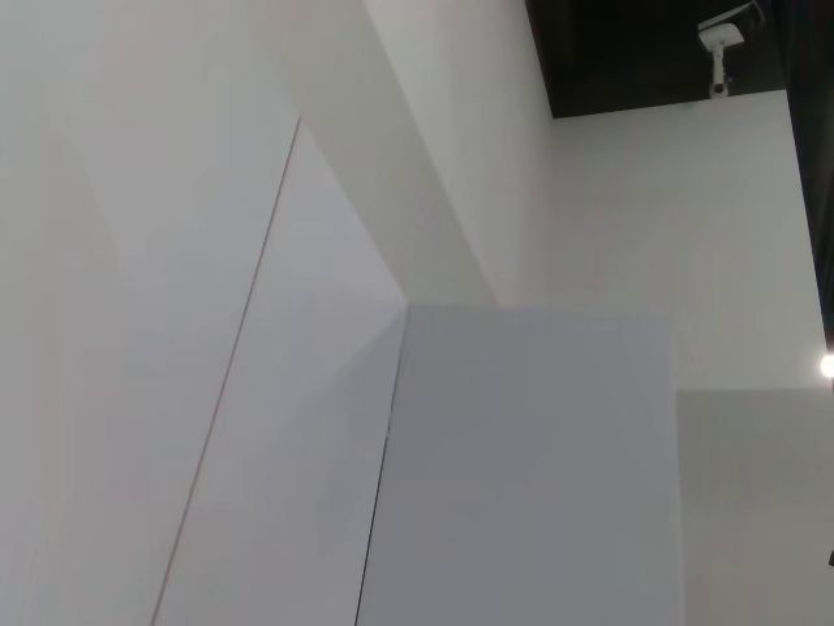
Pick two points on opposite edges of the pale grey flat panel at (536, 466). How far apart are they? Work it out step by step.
Real size ≈ 38.0 cm
Endpoints: (385, 466), (676, 466)
Size in the image = 676 - 385 = 291 px
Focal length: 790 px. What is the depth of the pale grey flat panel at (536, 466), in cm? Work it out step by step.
Depth = focal length × real size / size in the image = 790 × 38.0 / 291 = 103.2 cm
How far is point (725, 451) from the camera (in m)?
1.948
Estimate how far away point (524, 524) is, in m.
1.006
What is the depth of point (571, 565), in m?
0.966
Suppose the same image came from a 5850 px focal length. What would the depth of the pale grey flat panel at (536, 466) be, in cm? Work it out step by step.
Depth = focal length × real size / size in the image = 5850 × 38.0 / 291 = 763.9 cm
